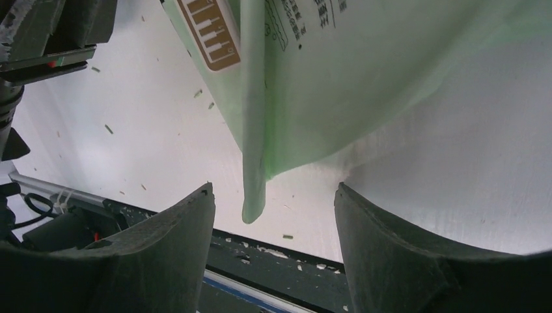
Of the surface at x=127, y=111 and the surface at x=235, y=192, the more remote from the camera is the surface at x=127, y=111.
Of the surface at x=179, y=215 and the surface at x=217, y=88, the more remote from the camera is the surface at x=217, y=88.
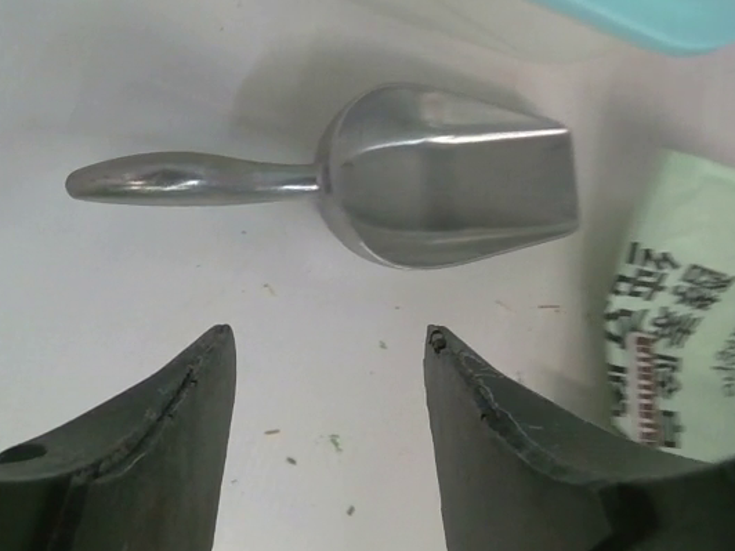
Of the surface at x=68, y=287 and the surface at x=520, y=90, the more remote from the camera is the surface at x=520, y=90.
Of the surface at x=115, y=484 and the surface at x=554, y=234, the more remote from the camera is the surface at x=554, y=234.
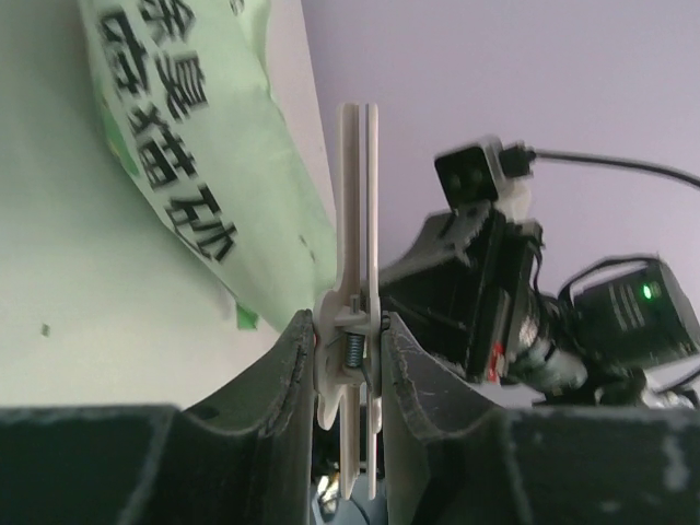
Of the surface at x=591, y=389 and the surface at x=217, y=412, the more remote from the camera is the surface at x=591, y=389.
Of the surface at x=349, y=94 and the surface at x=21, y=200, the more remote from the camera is the surface at x=349, y=94.
